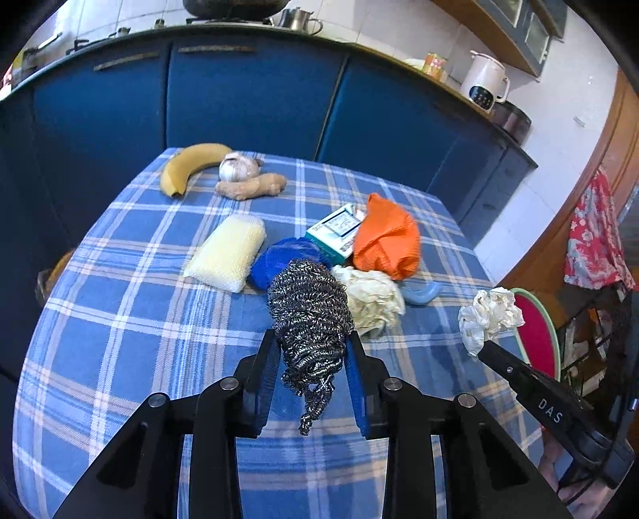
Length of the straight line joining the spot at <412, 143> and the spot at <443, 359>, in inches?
26.1 in

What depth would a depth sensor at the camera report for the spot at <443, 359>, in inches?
8.1 in

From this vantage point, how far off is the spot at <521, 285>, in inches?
41.9 in

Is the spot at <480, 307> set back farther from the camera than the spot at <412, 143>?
nope

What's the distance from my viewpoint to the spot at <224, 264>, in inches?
7.6 in

